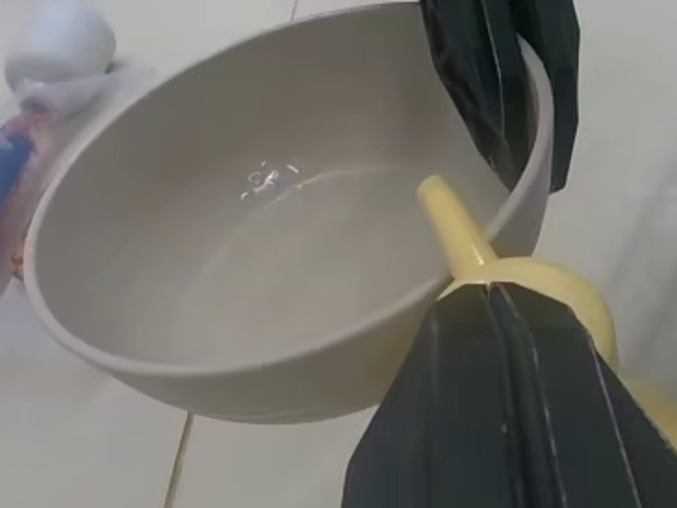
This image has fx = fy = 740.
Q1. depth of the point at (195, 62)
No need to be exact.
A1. 22cm

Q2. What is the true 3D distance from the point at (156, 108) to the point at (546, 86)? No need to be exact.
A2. 11cm

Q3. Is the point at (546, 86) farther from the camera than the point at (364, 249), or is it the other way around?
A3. The point at (364, 249)

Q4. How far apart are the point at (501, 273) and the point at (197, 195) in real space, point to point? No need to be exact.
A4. 14cm

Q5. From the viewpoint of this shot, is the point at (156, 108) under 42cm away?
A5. Yes

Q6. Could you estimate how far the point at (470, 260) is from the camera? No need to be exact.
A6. 11cm

